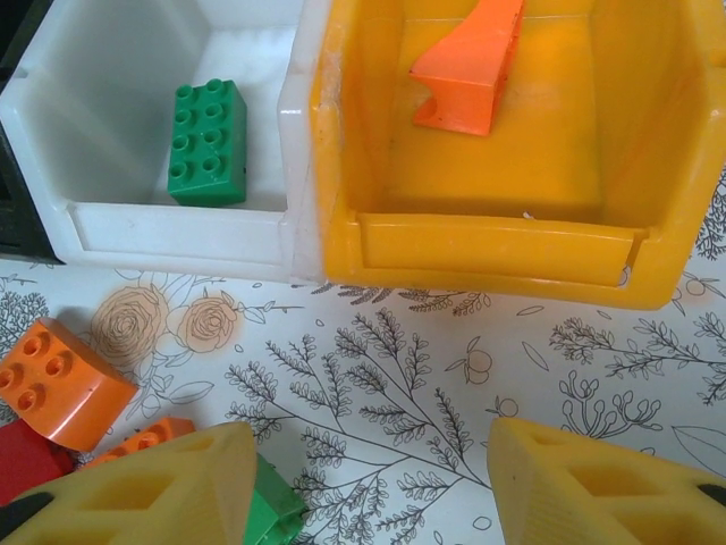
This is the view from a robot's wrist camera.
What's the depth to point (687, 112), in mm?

130

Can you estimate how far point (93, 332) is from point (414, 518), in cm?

16.8

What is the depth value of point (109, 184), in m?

0.204

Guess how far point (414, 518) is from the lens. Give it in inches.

6.3

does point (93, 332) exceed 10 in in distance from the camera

no

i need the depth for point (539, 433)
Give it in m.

0.082

